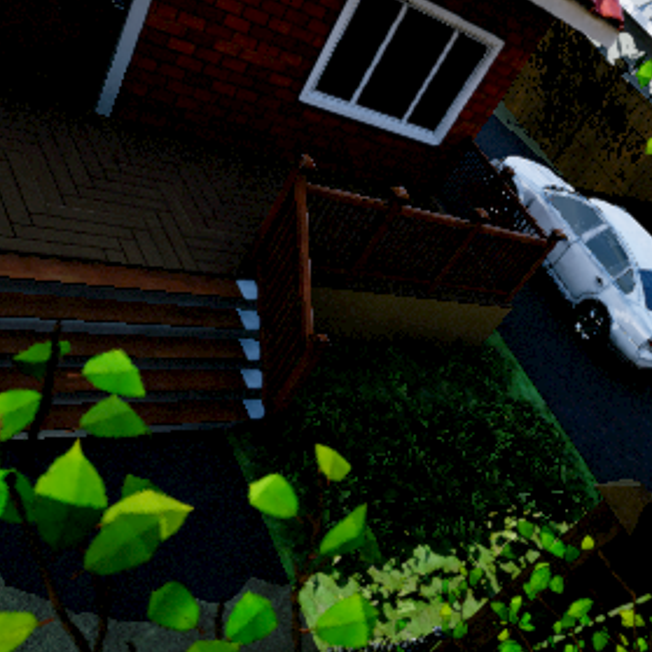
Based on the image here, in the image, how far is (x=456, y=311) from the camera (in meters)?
8.42

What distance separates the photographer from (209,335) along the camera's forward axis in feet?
21.1

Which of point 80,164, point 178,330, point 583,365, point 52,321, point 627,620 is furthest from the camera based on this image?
point 583,365

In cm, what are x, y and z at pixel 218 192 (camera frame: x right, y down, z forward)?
(-89, -117, 748)

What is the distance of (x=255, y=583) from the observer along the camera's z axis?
5447mm

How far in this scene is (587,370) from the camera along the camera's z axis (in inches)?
409

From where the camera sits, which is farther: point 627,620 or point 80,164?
point 80,164

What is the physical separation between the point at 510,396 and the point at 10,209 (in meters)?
5.51

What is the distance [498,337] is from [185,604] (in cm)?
946

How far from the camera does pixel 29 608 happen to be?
15.4 ft

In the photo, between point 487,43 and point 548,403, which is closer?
point 487,43

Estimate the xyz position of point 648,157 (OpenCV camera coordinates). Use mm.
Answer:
(6723, -3488, 15020)

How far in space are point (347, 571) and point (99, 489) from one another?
5708 mm

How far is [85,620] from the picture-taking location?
4.76 metres

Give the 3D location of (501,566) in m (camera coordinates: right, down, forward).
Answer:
(1.66, 2.29, 6.72)

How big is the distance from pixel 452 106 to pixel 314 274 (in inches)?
123

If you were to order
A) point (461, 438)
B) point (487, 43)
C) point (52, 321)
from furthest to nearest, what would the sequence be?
point (487, 43), point (461, 438), point (52, 321)

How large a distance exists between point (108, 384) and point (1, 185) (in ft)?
19.4

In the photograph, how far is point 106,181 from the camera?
6.77 m

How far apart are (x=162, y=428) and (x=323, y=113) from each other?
4.00 metres

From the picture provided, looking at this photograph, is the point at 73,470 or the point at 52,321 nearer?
the point at 73,470

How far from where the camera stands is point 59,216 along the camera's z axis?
617 centimetres

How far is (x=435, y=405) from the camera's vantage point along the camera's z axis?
7866 mm
